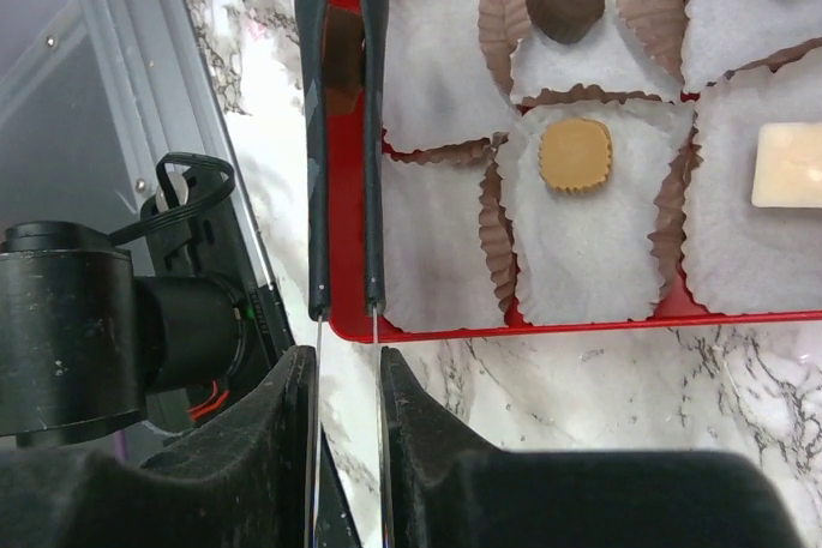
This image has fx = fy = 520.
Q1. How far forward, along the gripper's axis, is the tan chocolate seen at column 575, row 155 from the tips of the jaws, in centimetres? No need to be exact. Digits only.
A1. 9

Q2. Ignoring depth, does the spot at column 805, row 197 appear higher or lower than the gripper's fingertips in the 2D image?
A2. higher

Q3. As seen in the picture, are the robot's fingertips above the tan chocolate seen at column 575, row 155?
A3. no

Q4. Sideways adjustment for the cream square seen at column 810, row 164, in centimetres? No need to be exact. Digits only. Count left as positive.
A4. -15

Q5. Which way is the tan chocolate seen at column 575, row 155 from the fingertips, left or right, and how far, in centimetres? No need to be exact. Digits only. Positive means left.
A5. -9

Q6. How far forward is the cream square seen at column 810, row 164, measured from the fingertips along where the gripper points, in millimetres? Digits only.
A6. 54

